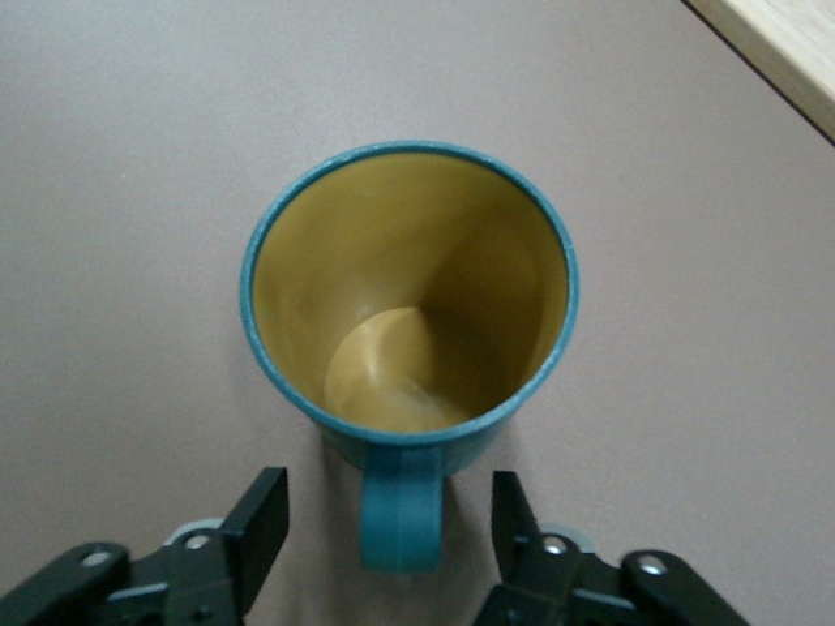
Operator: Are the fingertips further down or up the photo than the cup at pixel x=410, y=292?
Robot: In the photo, the fingertips appear further down.
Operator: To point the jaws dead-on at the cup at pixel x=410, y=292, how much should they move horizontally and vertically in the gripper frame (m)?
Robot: It's 0.006 m to the right and 0.069 m up.
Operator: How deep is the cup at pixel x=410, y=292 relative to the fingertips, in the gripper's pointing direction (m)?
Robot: Close to 0.051 m.
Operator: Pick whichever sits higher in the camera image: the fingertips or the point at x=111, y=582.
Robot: In the camera image, the fingertips appear higher than the point at x=111, y=582.
